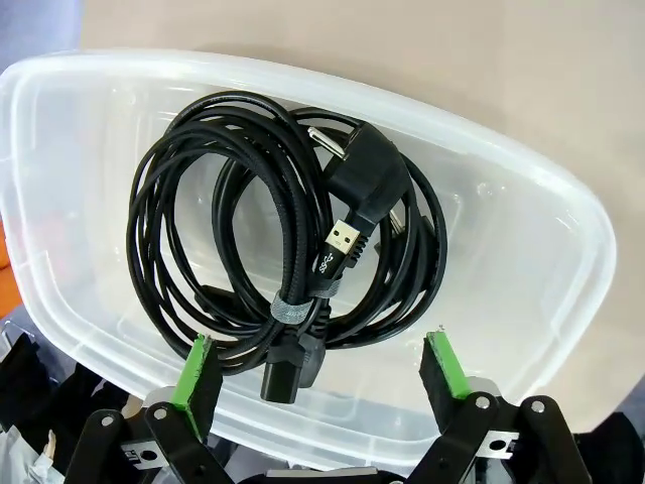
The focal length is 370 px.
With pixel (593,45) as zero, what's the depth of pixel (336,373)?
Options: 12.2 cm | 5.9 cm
12.2 cm

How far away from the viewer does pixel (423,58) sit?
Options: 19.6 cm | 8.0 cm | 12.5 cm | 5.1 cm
19.6 cm

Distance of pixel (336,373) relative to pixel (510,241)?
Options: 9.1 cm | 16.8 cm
16.8 cm

